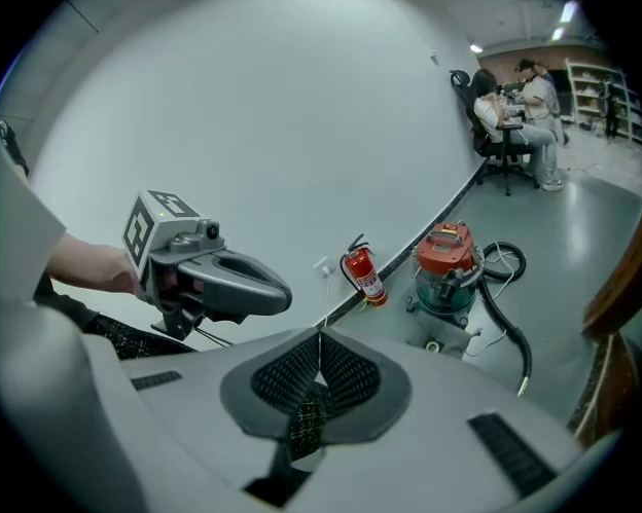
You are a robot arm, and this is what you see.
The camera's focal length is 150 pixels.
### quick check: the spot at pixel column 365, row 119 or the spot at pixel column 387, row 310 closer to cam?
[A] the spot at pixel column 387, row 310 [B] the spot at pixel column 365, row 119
B

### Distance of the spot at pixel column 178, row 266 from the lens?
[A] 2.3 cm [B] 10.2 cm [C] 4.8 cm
B

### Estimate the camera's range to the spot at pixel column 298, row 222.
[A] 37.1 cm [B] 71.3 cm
B

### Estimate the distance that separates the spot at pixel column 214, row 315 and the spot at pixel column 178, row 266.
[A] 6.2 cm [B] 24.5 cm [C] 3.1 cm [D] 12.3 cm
A

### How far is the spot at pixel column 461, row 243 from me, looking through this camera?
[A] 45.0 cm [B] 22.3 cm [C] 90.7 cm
A

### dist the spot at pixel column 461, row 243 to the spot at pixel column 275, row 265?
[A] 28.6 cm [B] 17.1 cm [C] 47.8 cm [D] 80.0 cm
D

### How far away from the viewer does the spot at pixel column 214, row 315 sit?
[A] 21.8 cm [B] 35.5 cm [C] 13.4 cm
C

